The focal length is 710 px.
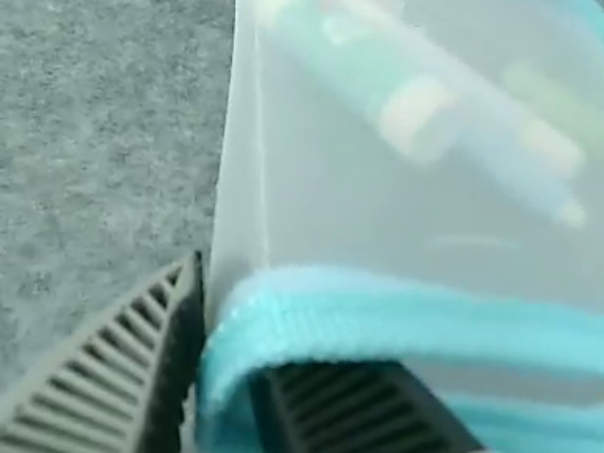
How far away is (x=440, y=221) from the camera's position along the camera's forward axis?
0.679 ft

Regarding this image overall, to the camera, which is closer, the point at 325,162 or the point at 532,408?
the point at 532,408

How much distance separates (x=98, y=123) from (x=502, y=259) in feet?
0.438

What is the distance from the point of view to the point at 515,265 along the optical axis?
0.681 ft

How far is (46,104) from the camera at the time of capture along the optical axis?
0.752ft

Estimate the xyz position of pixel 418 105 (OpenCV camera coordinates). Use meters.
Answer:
(0.037, -0.038, 0.223)

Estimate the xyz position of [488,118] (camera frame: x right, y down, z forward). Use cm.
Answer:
(6.0, -3.5, 22.8)

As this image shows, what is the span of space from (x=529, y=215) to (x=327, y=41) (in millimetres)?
84

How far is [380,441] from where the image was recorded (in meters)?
0.086

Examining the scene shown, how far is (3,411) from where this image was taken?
90mm

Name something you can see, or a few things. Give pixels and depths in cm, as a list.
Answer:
- pouch (421, 210): 20.6 cm

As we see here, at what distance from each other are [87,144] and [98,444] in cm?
15.5

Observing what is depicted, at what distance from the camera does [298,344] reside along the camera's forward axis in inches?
3.89

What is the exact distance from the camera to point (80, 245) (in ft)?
0.691

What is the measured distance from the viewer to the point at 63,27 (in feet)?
0.795

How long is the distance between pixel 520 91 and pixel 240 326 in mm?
169

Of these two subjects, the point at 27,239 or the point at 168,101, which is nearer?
the point at 27,239

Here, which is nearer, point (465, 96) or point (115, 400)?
point (115, 400)
